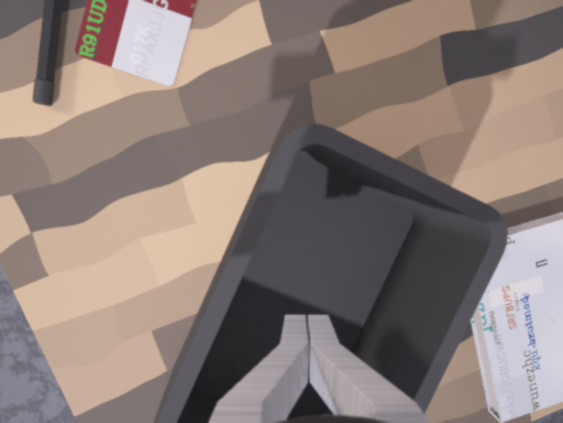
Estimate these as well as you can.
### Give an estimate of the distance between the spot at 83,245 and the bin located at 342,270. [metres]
0.154

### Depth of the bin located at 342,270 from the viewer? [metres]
0.214

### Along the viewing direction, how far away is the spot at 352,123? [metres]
0.208

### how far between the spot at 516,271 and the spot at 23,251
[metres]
0.294

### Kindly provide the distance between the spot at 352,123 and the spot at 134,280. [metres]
0.159

